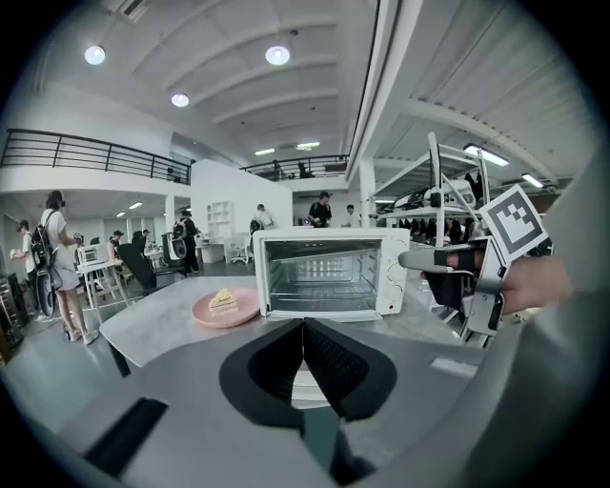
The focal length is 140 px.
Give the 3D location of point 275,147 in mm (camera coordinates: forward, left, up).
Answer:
(5532, 1193, 4276)

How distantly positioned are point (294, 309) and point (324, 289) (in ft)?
0.59

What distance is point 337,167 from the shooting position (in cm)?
481.1

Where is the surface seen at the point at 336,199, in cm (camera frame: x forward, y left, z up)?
(507.4, -123.7, 166.1)

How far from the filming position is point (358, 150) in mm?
2612

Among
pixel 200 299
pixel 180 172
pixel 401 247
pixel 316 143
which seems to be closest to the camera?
pixel 401 247

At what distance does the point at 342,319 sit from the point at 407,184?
196.9 centimetres

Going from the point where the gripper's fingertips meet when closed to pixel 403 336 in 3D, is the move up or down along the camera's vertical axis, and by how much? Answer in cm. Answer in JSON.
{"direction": "down", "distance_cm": 17.9}

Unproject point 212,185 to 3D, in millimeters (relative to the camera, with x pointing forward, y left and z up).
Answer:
(3907, 2873, 1878)

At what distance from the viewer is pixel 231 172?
12.589ft

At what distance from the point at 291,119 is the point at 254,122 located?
1387 millimetres

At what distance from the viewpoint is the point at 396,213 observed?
151.0 cm

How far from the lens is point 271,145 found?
18.038 ft

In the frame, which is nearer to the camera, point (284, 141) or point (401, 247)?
point (401, 247)

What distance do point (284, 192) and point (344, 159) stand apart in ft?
9.28

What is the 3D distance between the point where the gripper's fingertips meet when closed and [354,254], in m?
0.32

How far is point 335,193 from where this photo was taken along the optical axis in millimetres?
5073

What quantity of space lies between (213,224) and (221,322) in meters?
4.46

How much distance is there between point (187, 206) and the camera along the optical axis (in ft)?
13.97

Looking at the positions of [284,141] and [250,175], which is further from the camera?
[284,141]

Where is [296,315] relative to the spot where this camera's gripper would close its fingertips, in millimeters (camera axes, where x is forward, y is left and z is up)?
(288, 27, -157)

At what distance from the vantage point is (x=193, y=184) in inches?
156.12

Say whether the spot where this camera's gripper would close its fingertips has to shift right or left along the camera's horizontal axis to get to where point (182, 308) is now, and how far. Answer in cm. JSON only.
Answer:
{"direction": "left", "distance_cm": 47.5}

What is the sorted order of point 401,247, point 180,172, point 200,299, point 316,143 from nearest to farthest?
point 401,247 → point 200,299 → point 180,172 → point 316,143

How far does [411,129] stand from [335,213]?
11.716ft

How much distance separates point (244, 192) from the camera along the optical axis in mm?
3831

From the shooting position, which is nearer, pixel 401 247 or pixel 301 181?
pixel 401 247
